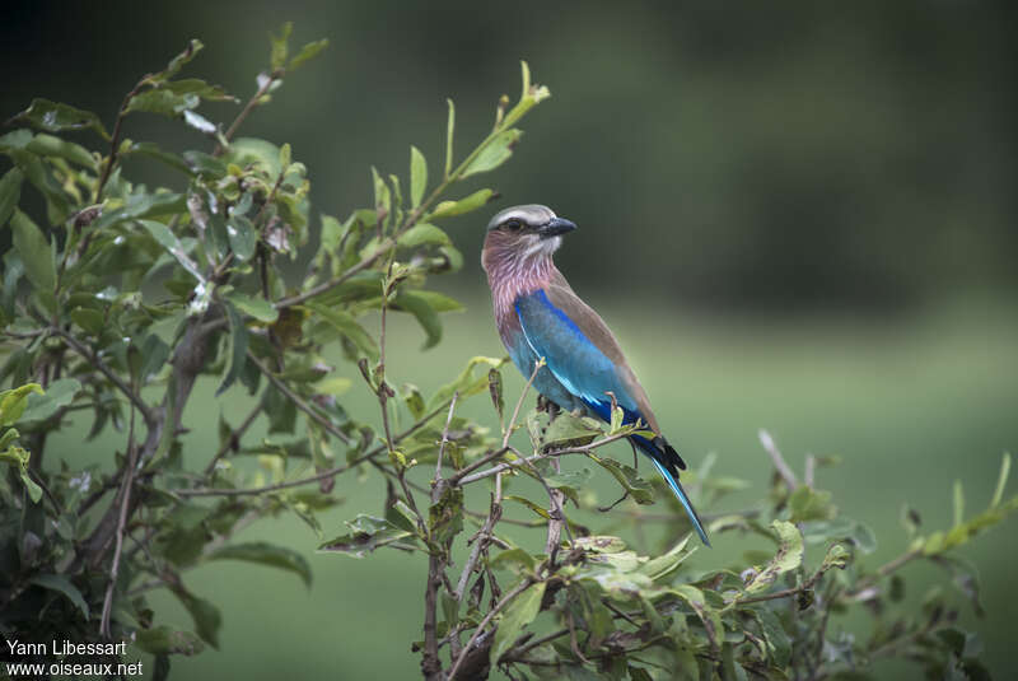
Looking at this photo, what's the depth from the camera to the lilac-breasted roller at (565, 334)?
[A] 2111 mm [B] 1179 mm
[B] 1179 mm

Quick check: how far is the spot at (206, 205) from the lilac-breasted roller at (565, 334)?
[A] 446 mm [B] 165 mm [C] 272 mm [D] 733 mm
[C] 272 mm

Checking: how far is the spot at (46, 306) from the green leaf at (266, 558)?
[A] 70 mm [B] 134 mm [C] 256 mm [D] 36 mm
[C] 256 mm

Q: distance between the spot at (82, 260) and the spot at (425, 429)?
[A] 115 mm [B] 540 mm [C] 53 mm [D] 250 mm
[D] 250 mm

